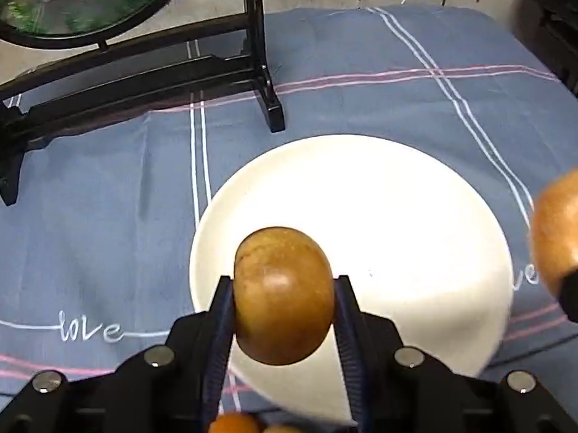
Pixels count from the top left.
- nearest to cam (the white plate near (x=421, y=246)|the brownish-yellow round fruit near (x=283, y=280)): brownish-yellow round fruit
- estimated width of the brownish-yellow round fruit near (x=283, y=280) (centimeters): 3
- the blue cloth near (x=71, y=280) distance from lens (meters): 0.30
